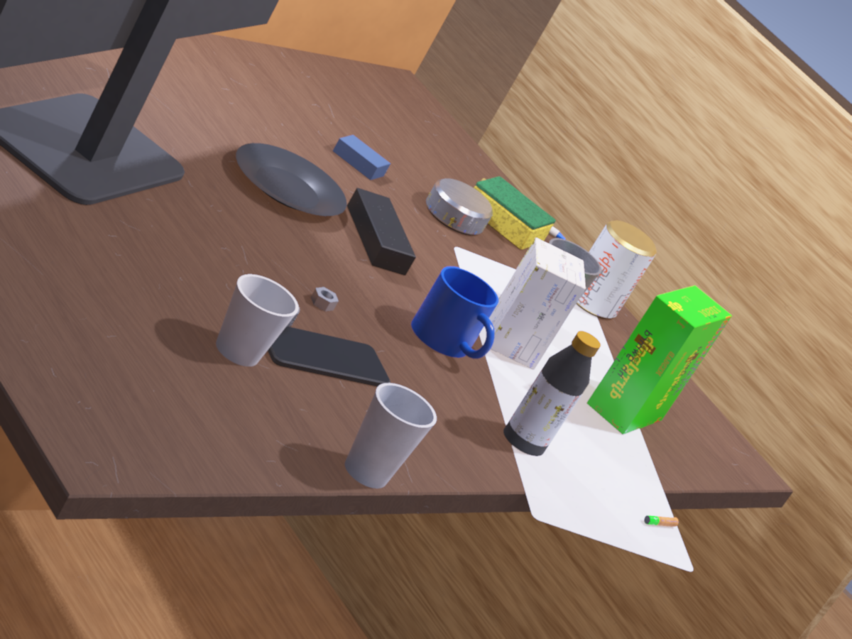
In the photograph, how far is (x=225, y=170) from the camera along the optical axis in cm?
252.1

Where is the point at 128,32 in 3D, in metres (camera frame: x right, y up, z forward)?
(-0.325, 0.314, 2.284)

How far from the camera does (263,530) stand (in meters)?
3.561

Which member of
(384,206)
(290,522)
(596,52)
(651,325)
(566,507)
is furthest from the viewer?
(290,522)

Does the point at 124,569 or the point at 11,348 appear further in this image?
the point at 124,569

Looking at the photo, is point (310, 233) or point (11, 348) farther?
point (310, 233)

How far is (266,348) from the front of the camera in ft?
7.094

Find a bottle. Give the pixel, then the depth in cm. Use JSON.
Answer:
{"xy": [552, 396], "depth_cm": 227.0}

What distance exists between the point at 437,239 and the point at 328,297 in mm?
327

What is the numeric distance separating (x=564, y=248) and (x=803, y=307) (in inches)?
17.27

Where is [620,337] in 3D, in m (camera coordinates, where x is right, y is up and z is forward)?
(0.249, -0.023, 2.682)

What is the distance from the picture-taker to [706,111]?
9.813 feet

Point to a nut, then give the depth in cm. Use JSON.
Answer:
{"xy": [324, 299], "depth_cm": 234.2}

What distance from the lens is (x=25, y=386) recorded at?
1.940 meters

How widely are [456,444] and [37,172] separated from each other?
544mm

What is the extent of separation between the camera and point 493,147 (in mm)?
3299

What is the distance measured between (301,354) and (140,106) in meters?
0.363

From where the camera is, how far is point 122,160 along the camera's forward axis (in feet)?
7.834

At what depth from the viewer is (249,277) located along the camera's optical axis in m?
2.164
